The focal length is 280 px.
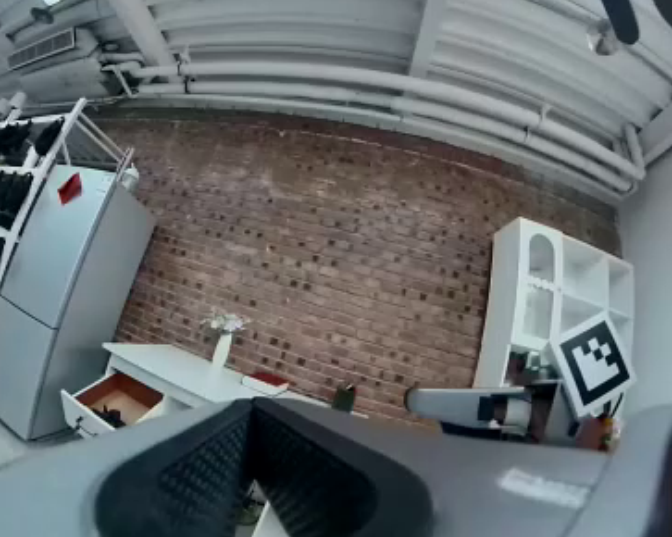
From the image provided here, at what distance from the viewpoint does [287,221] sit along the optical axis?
1.703 metres

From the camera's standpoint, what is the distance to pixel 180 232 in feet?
5.328

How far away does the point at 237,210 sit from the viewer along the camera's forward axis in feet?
5.563

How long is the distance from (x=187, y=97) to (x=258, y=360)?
195.7 cm

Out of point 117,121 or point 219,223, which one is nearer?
point 219,223

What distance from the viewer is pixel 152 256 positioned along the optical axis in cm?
156.5

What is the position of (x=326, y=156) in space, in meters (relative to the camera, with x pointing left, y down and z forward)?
(0.038, -0.755, 1.844)

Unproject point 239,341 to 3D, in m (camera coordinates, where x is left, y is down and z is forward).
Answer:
(0.532, 0.427, 1.501)

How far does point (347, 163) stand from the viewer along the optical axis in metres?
1.840

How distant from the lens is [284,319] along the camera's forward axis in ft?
5.113

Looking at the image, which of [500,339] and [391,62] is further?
[391,62]

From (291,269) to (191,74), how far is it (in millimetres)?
1526

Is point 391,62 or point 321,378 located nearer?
point 321,378

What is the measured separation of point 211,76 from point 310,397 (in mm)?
2265

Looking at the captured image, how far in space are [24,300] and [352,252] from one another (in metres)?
1.849

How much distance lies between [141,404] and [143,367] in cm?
25.0

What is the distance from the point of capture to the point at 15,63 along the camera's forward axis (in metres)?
1.113

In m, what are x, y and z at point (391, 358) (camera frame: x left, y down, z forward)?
(-0.318, 0.491, 1.568)

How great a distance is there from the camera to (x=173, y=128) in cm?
182.9

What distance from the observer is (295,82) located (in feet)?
5.511

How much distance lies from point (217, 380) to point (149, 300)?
2.635 ft
